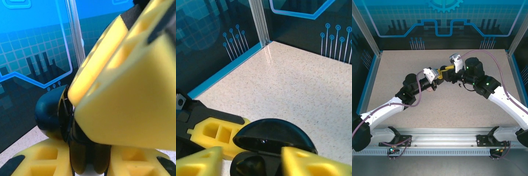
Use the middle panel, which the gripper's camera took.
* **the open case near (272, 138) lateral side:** right
